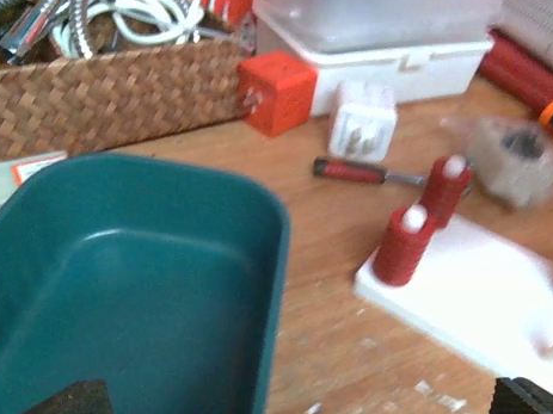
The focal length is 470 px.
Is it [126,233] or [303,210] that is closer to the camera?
[126,233]

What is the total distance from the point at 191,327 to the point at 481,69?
0.57 meters

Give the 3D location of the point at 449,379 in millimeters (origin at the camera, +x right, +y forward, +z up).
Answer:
(111, 287, -111)

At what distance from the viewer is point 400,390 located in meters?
0.28

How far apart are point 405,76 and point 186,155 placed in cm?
26.8

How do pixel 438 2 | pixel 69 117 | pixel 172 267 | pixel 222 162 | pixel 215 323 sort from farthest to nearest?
pixel 438 2 > pixel 222 162 > pixel 69 117 > pixel 172 267 > pixel 215 323

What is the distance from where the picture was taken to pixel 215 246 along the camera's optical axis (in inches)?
13.47

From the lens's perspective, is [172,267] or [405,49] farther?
[405,49]

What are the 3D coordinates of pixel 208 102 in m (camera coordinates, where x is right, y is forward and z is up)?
(-0.063, 0.442, 0.096)

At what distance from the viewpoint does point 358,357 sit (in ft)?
0.96

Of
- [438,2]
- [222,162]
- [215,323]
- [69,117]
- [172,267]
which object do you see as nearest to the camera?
[215,323]

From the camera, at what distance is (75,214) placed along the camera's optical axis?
32.3 centimetres

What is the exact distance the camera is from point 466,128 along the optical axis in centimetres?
48.8

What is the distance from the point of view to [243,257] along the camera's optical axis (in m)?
0.34

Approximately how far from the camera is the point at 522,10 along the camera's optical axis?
2.107 feet

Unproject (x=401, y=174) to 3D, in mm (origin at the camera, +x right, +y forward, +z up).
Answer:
(118, 437, 30)

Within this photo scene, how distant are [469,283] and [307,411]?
6.18 inches

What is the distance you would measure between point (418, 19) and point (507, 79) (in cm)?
20.6

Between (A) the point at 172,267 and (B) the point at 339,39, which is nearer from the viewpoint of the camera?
(A) the point at 172,267

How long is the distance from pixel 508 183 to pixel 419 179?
0.08m

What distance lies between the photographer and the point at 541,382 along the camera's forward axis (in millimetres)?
276

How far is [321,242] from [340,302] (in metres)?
0.06

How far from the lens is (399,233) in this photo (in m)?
0.29
